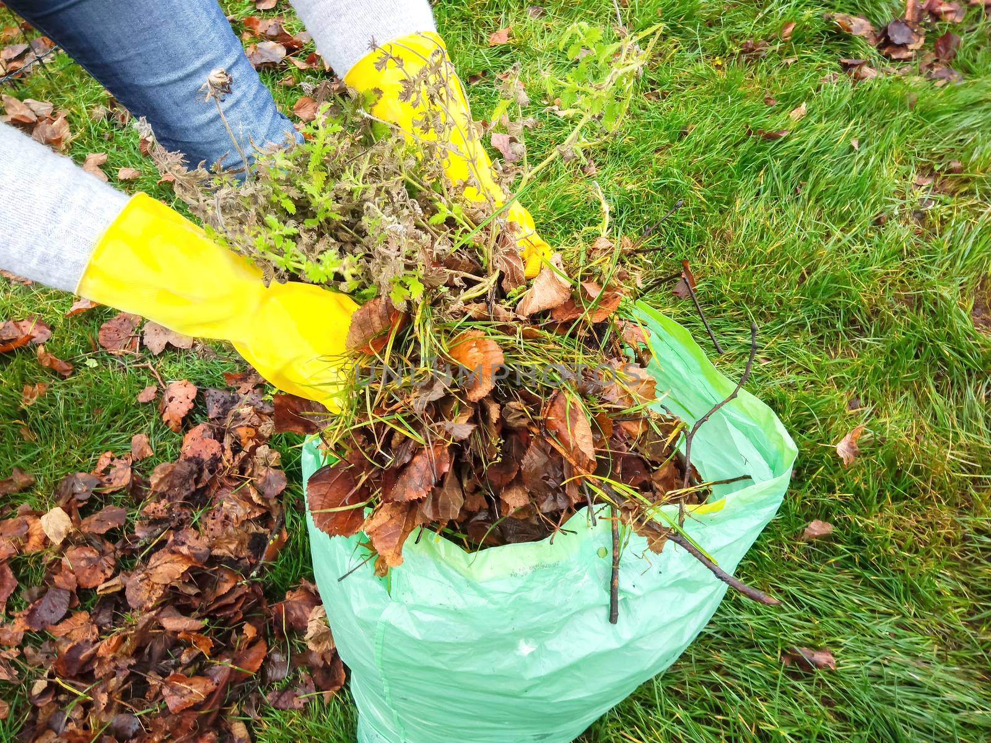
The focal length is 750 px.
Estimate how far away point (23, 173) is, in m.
0.634
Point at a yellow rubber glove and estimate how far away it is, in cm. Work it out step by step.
Location: (219, 299)
Opposite edges: (100, 238), (344, 363)
Size in pixels = sqrt((344 - 100)^2 + (363 - 238)^2) = 274 px
Actual size ≈ 24.7 cm
Distance = focal length * actual size / size in pixels = 750 * 24.7 / 274 = 67.6 cm
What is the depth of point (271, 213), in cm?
60.2
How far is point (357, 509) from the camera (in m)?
0.640
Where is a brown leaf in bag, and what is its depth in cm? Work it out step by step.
Location: (571, 431)
Opposite edges: (555, 392), (588, 472)
Size in pixels = sqrt((588 - 555)^2 + (472 - 392)^2) = 87 px
Actual size ≈ 7.0 cm
Distance = focal length * actual size / size in pixels = 750 * 7.0 / 87 = 60.3 cm
